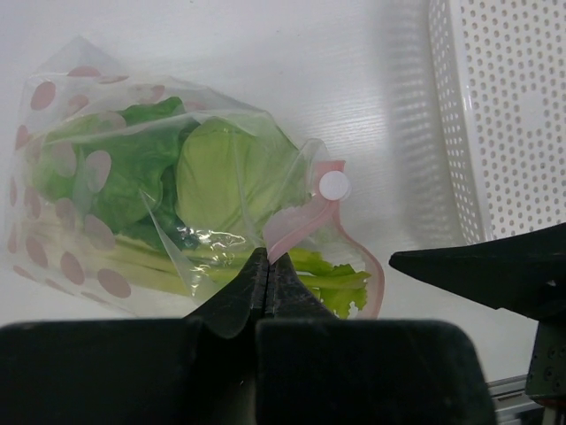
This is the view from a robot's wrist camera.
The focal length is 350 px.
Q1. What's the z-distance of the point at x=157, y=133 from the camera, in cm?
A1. 25.0 cm

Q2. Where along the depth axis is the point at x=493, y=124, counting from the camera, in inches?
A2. 14.0 in

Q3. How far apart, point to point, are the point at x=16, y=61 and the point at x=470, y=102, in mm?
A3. 406 mm

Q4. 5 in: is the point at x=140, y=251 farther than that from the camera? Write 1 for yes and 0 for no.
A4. 1

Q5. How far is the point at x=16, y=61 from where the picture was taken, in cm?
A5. 32.2 cm

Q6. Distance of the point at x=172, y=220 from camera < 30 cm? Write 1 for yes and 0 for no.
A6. 1

